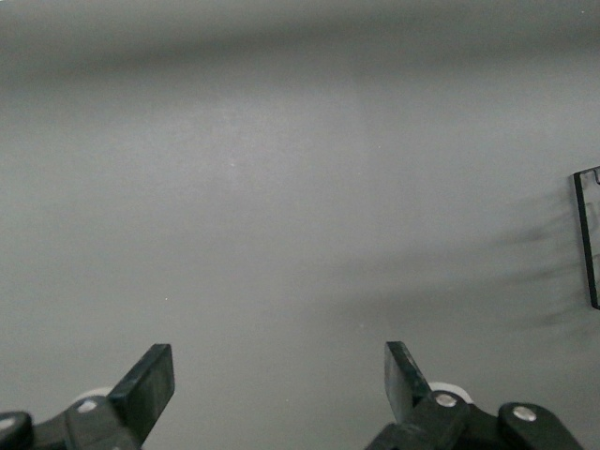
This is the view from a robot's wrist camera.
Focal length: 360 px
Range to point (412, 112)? Estimated at 554 millimeters.
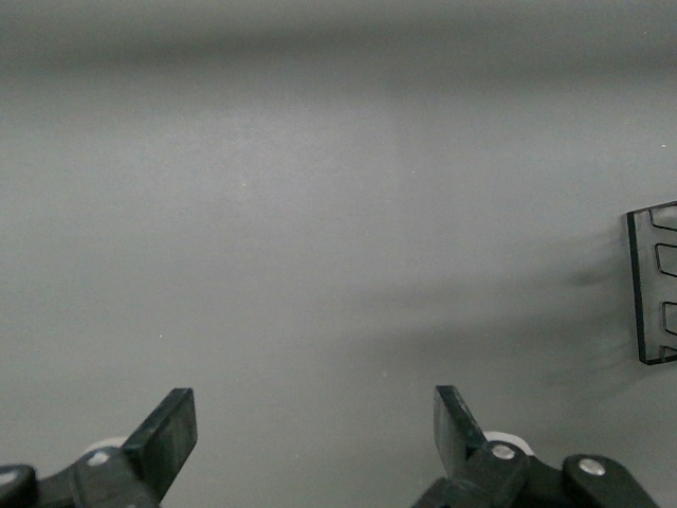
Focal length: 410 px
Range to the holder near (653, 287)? Estimated at 578 millimeters.
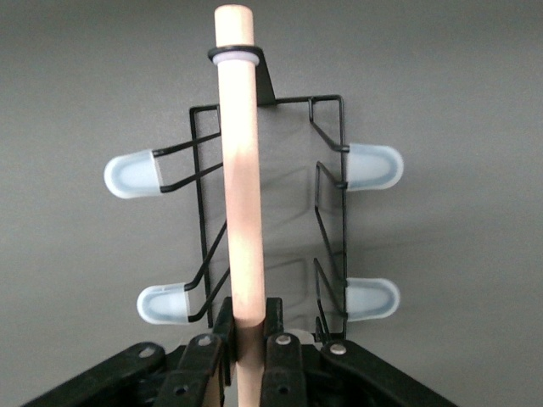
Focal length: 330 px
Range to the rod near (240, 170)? Estimated at 119 millimeters.
